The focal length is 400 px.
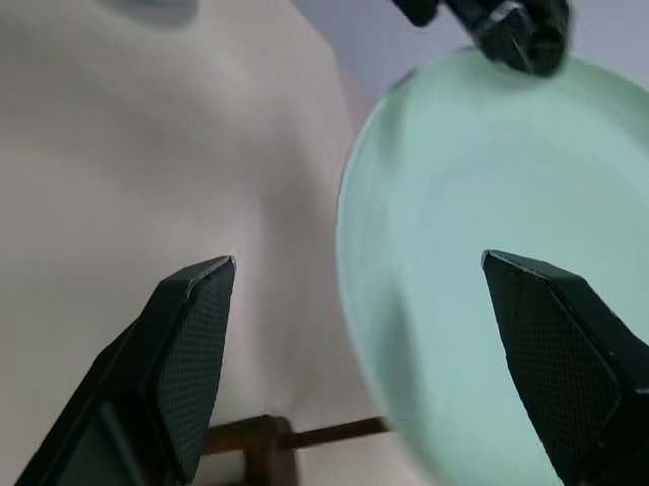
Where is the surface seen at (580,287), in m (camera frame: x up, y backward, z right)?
(-0.008, -0.074, 0.048)

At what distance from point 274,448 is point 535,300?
197 millimetres

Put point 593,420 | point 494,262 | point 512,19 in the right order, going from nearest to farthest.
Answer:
point 593,420 → point 494,262 → point 512,19

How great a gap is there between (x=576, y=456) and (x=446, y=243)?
0.283 feet

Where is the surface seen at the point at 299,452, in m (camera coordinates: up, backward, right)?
(-0.136, -0.257, -0.013)

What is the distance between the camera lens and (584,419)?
6.5 centimetres

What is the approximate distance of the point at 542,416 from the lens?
0.251 ft

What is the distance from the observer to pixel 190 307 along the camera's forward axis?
7.2cm

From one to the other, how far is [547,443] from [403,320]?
6.4cm

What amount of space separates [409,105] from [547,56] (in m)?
0.07

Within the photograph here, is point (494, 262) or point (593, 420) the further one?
point (494, 262)

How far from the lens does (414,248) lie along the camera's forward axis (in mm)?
142

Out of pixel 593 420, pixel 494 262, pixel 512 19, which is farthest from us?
pixel 512 19

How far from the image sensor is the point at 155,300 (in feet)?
0.23

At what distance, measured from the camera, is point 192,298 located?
0.243ft

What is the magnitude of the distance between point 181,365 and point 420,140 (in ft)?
0.41

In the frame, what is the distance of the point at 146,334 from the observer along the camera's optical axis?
0.211 feet

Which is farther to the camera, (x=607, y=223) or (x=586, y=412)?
(x=607, y=223)

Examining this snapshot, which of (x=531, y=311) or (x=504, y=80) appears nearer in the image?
(x=531, y=311)

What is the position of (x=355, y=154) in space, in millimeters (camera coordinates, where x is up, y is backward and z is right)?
(32, -146, 13)

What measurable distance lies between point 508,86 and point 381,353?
0.13m

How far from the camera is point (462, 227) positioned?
152 mm

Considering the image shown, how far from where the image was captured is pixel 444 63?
0.16 m
